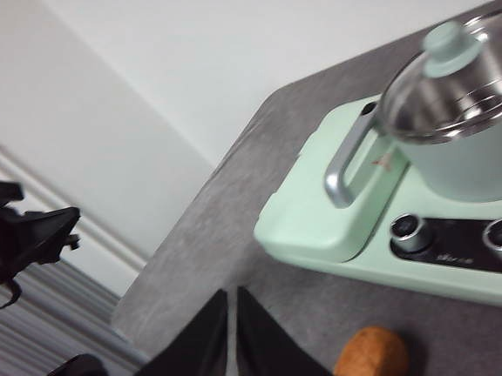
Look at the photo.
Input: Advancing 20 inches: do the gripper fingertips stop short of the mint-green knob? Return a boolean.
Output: false
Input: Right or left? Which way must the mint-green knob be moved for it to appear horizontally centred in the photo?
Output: left
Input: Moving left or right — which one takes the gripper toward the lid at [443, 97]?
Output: right
